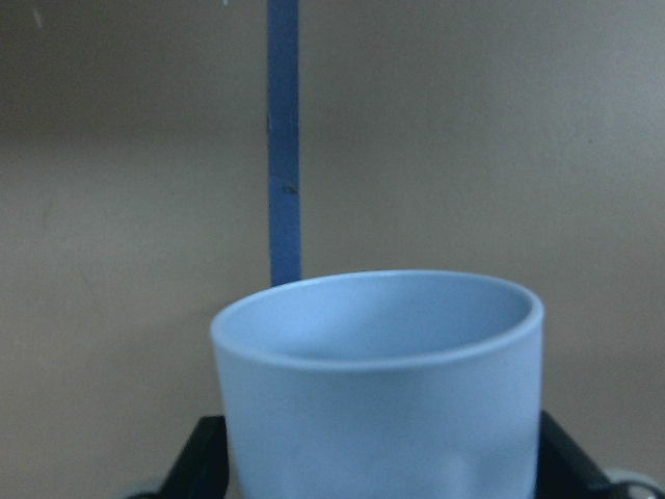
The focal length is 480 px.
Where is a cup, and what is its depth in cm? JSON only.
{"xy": [389, 384], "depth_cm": 12.0}
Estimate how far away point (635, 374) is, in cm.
17.6
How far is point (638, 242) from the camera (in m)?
0.17
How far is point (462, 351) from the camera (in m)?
0.13
